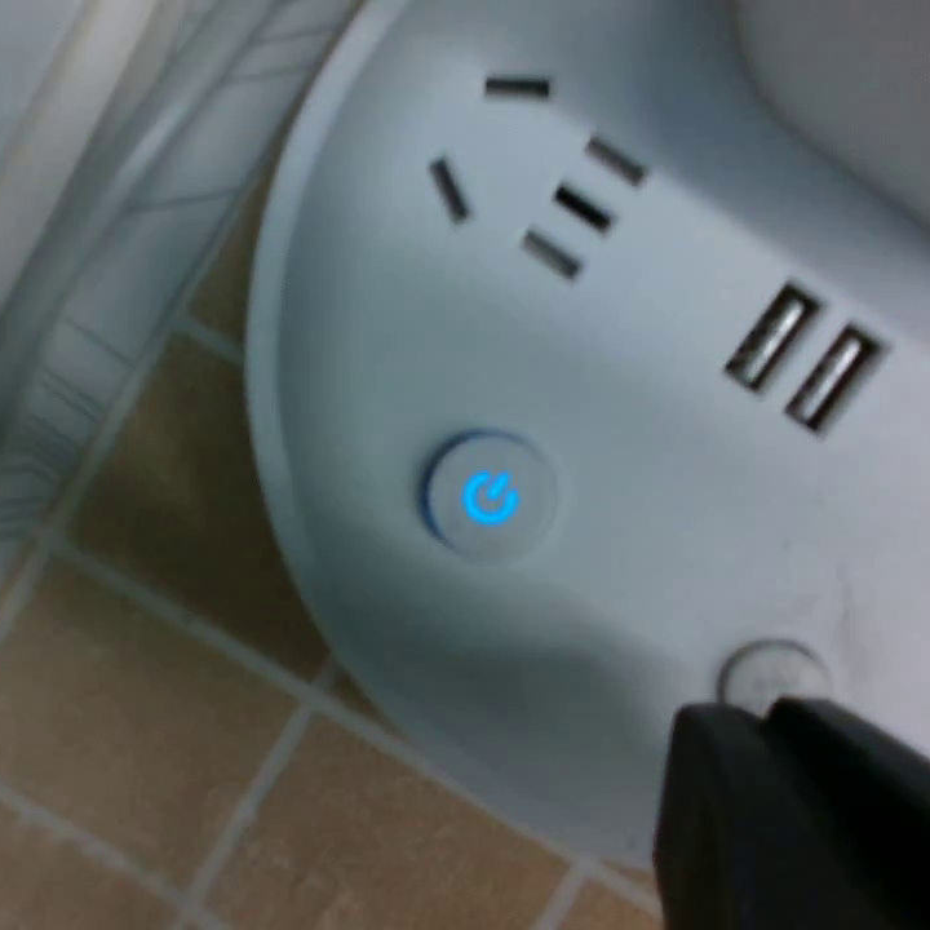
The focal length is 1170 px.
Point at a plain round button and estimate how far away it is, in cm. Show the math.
Pixel: (771, 672)
Opposite edges: (717, 690), (821, 661)
Span in pixels = √((821 - 717)² + (690 - 661)²) = 108 px
Actual span ≈ 1.3 cm
Distance from the camera = focal length × actual span / span in pixels = 1170 × 1.3 / 108 = 14.1 cm
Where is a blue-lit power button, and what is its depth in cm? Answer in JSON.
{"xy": [488, 497], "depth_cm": 14.2}
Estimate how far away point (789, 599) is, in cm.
14.2
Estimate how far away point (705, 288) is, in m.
0.139
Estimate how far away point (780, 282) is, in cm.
13.8
